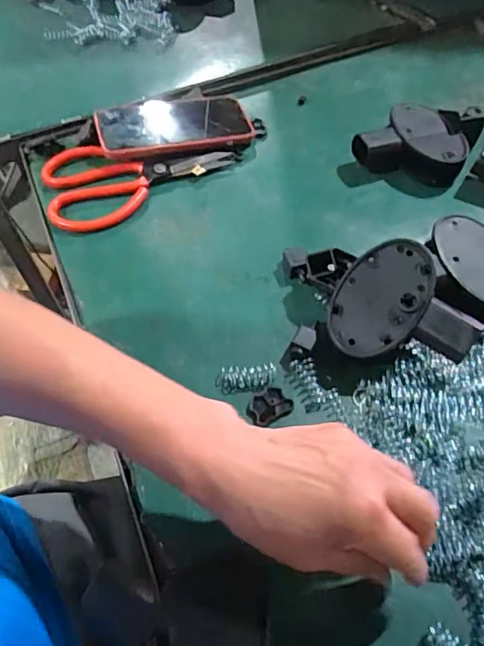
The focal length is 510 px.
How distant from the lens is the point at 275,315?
0.43m

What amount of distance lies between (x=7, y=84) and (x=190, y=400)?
55.7 cm

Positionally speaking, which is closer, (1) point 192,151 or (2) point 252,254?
(2) point 252,254

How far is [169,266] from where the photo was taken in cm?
46.0

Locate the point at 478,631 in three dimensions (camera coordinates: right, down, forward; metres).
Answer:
(0.140, 0.182, 0.304)

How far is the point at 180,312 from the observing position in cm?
42.6

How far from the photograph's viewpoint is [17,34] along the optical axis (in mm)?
694

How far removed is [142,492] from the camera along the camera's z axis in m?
0.35

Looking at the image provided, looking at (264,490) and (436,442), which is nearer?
(264,490)

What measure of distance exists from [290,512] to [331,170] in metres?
0.38

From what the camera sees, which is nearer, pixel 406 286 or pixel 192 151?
pixel 406 286

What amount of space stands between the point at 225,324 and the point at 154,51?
440 mm

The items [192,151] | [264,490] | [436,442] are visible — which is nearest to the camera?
[264,490]

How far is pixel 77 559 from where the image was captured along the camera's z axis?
36.3 centimetres

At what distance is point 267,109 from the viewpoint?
1.895 ft

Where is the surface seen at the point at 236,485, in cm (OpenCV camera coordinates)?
(-0.3, 8.1, 25.6)

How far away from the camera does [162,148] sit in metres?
0.52

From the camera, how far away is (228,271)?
458 mm

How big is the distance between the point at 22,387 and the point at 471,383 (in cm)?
31.2

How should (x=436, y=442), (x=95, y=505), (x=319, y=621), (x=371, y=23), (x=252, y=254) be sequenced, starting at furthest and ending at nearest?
(x=371, y=23), (x=252, y=254), (x=95, y=505), (x=436, y=442), (x=319, y=621)

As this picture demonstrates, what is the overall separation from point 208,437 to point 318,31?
63.9cm

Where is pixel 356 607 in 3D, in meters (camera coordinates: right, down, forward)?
(0.071, 0.176, 0.317)

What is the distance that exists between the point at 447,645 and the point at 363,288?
236 mm
